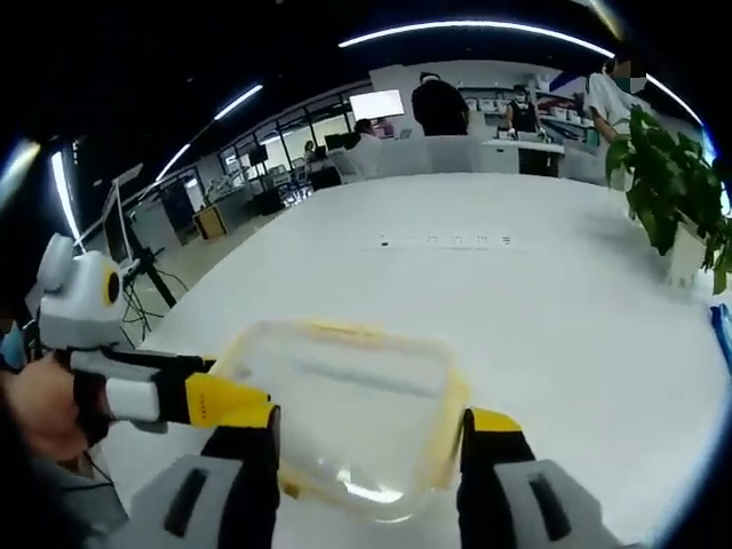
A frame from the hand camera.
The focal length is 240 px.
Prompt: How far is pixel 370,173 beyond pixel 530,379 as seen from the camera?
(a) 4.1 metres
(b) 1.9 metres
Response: (b)

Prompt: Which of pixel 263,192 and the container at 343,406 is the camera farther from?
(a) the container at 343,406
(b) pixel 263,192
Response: (b)

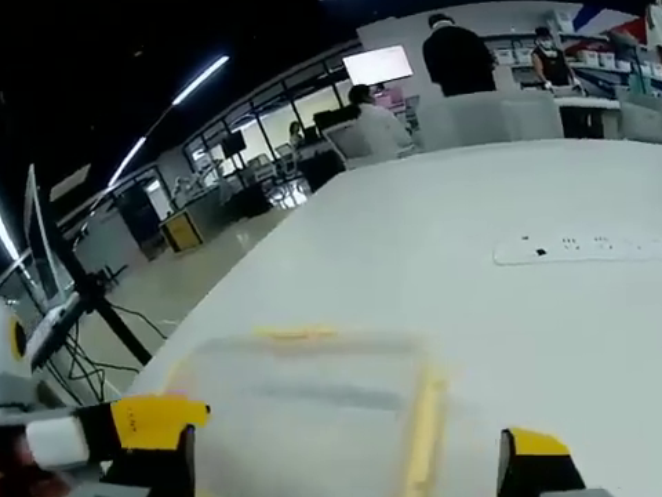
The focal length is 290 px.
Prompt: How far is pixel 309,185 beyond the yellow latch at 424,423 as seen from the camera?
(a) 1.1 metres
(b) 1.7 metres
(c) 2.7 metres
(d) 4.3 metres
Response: (d)

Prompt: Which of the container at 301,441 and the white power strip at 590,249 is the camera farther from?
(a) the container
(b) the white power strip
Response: (b)

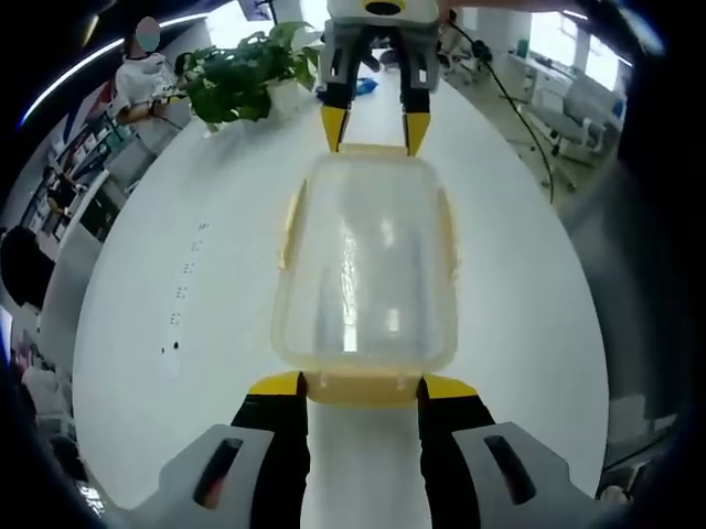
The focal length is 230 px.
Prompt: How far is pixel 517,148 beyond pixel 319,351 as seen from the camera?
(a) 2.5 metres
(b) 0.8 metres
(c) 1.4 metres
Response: (c)

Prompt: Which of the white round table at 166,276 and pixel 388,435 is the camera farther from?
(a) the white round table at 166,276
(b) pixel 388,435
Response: (a)

